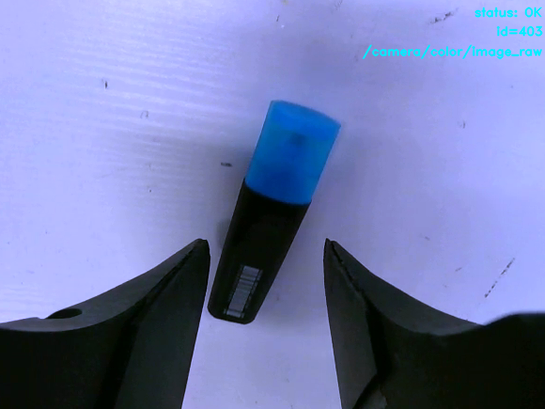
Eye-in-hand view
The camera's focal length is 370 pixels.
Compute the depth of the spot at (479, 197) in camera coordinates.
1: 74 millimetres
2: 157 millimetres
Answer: 2
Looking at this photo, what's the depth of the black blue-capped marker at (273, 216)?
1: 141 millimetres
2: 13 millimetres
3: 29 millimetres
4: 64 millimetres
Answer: 1
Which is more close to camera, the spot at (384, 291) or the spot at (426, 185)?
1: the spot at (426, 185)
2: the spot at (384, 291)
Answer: 2
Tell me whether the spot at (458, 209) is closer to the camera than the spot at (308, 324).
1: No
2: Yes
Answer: 2
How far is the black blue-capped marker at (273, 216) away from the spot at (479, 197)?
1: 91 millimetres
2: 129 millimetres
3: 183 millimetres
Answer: 1
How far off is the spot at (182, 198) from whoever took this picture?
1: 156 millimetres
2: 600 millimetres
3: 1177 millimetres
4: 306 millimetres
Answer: 1
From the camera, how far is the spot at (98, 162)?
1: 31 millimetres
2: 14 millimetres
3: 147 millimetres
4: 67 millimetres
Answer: 3
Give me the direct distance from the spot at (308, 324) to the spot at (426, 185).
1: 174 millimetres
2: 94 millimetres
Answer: 2
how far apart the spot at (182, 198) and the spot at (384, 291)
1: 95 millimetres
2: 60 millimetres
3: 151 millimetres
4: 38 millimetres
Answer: 1
